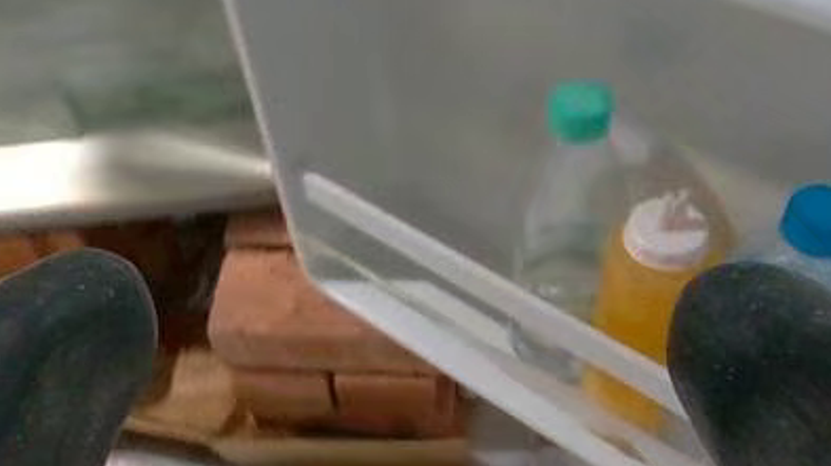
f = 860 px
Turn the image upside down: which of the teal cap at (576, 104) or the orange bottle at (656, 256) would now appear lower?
the teal cap
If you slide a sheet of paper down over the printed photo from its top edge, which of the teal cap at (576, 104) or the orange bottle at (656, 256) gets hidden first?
the teal cap
